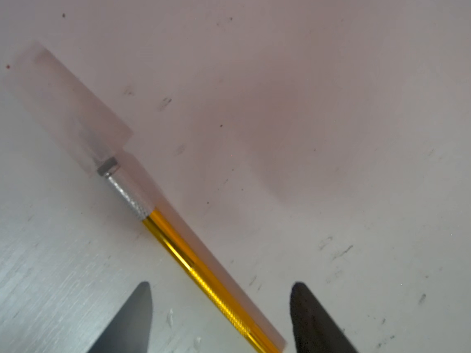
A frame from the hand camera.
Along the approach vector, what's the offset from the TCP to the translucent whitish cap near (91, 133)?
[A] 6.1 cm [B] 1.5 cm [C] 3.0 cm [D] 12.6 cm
C
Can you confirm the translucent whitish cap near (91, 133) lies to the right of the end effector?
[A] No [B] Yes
A
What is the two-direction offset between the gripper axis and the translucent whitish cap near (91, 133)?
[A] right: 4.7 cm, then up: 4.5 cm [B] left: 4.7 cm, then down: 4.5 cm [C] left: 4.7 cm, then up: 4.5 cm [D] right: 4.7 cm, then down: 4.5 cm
C
